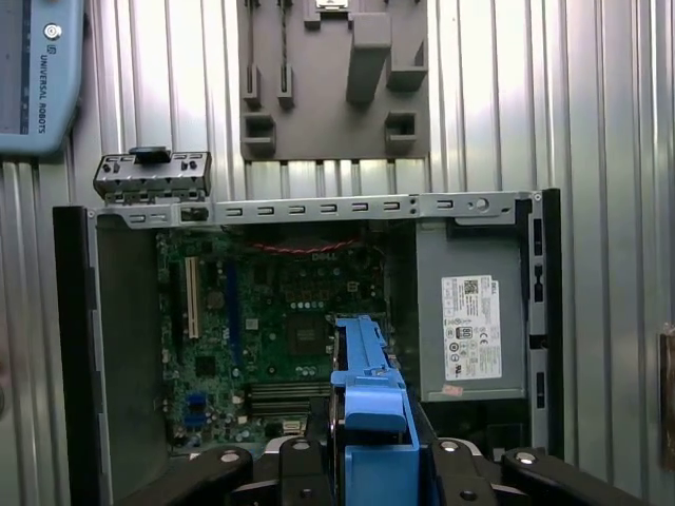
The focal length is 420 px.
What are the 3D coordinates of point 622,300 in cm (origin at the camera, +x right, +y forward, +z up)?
(32.2, 46.7, -4.8)

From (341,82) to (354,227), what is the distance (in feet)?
0.525

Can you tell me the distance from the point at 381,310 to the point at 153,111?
1.088 feet

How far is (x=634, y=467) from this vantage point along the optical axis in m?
0.473

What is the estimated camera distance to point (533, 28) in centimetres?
45.9

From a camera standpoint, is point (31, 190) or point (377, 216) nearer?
point (377, 216)

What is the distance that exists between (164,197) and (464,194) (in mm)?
234

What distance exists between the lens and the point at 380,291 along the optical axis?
1.467 feet

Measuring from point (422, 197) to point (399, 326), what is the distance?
15.5 centimetres

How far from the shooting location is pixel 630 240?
465mm

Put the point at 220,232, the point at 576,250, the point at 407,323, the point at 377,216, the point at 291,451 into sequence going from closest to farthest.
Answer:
the point at 291,451 < the point at 377,216 < the point at 407,323 < the point at 220,232 < the point at 576,250

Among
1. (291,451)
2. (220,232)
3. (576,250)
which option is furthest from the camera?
(576,250)

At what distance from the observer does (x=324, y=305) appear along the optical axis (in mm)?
448

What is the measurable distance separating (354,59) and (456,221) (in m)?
0.161

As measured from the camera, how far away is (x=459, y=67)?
459 mm

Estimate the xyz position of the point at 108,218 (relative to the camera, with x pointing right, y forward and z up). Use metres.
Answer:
(-0.169, 0.306, 0.029)

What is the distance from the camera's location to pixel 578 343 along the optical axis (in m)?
0.468

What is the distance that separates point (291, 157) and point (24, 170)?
0.973ft

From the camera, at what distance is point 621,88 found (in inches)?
18.16

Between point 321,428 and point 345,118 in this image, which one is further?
point 345,118

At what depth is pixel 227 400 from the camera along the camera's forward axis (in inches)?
17.77

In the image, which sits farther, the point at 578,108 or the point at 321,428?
the point at 578,108

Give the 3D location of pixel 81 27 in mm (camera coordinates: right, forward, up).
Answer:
(-265, 427, 239)
